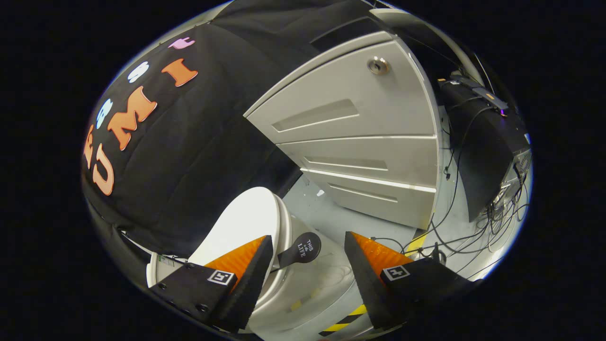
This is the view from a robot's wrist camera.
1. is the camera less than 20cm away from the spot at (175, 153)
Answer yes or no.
no
